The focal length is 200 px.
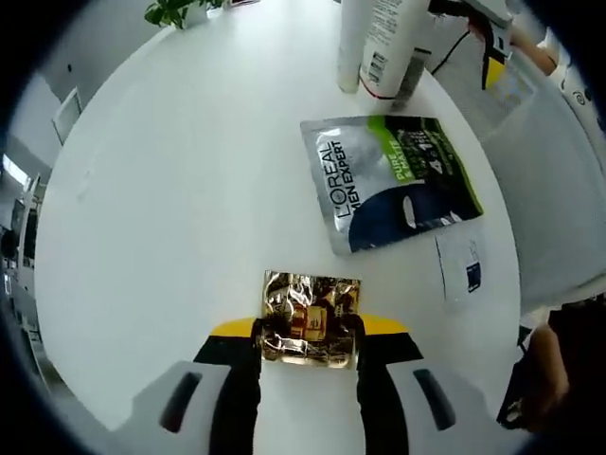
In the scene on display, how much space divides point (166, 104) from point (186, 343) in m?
0.298

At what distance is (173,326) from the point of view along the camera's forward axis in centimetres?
11.8

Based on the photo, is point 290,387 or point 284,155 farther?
point 284,155

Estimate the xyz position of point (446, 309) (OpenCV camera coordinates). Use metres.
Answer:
(0.108, 0.064, 0.119)

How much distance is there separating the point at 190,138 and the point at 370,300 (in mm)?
220

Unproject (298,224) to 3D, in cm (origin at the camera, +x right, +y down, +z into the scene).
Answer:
(-0.6, -0.2, 14.0)

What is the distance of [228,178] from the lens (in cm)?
15.1

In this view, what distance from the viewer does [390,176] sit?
145mm

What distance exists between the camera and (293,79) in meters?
0.190

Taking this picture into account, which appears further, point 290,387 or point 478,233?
point 478,233

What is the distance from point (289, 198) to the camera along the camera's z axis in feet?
0.476

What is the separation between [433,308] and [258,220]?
0.483 ft

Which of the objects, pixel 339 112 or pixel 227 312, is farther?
pixel 339 112

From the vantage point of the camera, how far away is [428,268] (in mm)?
128

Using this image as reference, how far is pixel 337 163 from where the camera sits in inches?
5.95

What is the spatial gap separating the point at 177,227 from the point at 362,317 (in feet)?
0.498

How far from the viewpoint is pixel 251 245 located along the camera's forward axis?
0.136 metres
